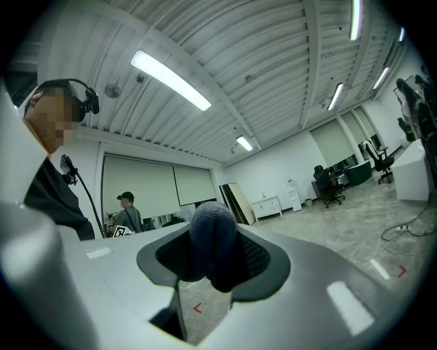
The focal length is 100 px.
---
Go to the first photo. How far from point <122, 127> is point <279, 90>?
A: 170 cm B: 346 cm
B
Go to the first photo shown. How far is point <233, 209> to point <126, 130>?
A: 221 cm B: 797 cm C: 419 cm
C
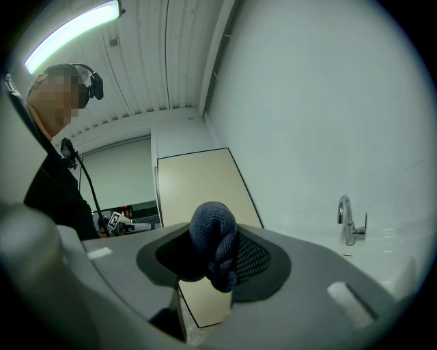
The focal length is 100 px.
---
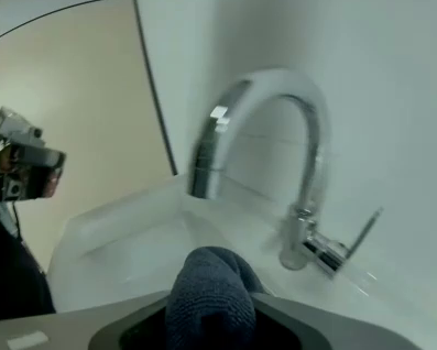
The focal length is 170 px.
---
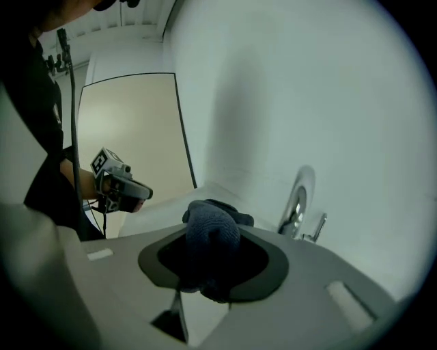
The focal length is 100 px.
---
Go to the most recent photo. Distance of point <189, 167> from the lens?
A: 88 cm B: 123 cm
A
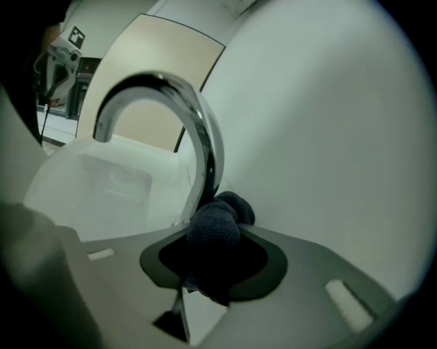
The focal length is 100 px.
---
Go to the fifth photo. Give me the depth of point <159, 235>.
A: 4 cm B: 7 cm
B
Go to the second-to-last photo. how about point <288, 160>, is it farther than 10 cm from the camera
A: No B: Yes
B
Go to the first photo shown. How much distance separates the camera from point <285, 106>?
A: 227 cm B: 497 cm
A
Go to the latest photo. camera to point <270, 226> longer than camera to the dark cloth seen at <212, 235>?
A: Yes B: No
A
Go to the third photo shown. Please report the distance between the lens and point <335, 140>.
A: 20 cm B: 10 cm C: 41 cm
A
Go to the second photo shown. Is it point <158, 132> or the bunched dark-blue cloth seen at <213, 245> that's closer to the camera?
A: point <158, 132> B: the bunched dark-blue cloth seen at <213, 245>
B
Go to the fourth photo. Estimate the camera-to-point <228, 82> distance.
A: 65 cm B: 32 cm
B
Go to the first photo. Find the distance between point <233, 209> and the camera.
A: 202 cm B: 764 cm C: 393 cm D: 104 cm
C
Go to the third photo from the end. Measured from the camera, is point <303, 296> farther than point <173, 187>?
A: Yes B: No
B
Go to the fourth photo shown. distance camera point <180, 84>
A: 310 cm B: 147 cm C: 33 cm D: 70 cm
D
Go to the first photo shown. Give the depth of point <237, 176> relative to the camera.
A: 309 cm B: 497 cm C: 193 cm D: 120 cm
B
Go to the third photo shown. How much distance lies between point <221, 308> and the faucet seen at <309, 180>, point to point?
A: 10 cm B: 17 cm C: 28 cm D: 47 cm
B
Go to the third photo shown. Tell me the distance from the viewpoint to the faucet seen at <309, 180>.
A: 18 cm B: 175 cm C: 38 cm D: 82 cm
A
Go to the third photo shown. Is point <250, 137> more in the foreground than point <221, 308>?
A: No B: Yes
A
